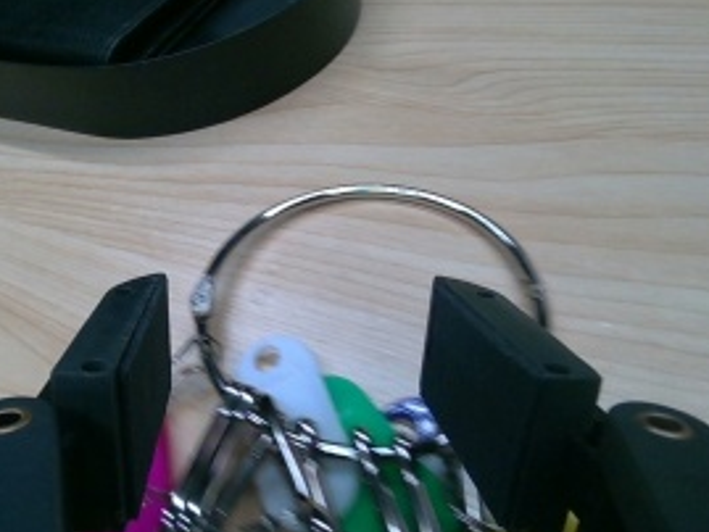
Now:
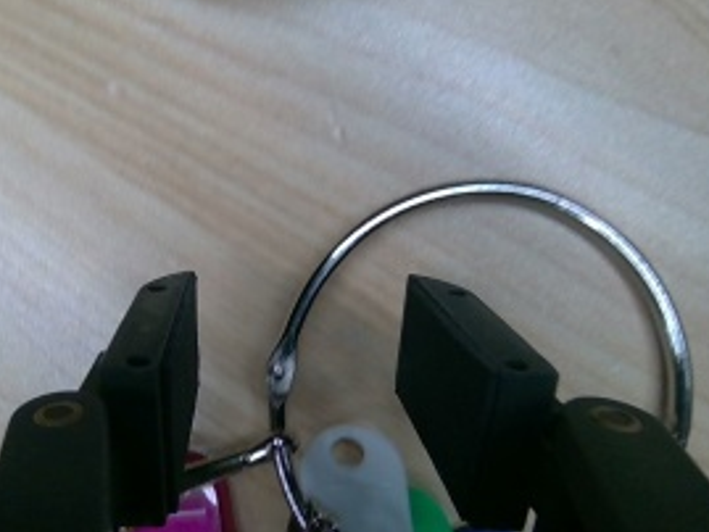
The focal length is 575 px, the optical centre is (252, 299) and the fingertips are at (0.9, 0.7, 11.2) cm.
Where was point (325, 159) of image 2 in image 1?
[237, 210]
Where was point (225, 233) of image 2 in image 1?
[172, 259]
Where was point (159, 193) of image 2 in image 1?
[129, 249]
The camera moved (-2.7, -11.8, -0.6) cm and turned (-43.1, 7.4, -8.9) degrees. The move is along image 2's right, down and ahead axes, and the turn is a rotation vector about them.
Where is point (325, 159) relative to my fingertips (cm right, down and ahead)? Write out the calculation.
Match in image 1: (237, 210)
Lens distortion: small
Without the rotation = (237, 210) rotated by (43.1, -7.4, 8.9) degrees = (198, -451)
Disparity in y = -451 - 159 = -610 px
Pixels from centre = -451 - 299 = -750 px
Depth = (focal length × move down - pixels from centre × move ahead) / disparity = (575 × (-11.8) - (-750) × (-0.6)) / (-610) = (-6785 - 450) / (-610) = -7235 / (-610) = 11.9 cm
Right of the camera = (x - centre x) × depth / focal length = (325 - 252) × 11.9 / 575 = 1.5 cm
Down from the camera = (y - centre y) × depth / focal length = (159 - 299) × 11.9 / 575 = -2.9 cm
Offset = (right, down, depth) - fingertips = (1.5, -2.9, 11.9) - (0.9, 0.7, 11.2) = (0.6, -3.6, 0.7) cm
Would closing now pinch that exact spot? no
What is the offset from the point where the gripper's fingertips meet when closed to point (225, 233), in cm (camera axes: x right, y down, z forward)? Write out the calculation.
Match in image 1: (172, 259)
Lens distortion: small
Without the rotation = (172, 259) rotated by (43.1, -7.4, 8.9) degrees = (90, -363)
Disparity in y = -363 - 233 = -596 px
Pixels from centre = -363 - 299 = -662 px
Depth = (focal length × move down - pixels from centre × move ahead) / disparity = (575 × (-11.8) - (-662) × (-0.6)) / (-596) = (-6785 - 397.2) / (-596) = -7182.2 / (-596) = 12.1 cm
Right of the camera = (x - centre x) × depth / focal length = (225 - 252) × 12.1 / 575 = -0.6 cm
Down from the camera = (y - centre y) × depth / focal length = (233 - 299) × 12.1 / 575 = -1.4 cm
Offset = (right, down, depth) - fingertips = (-0.6, -1.4, 12.1) - (0.9, 0.7, 11.2) = (-1.5, -2.1, 0.9) cm
Would closing now pinch that exact spot? maybe
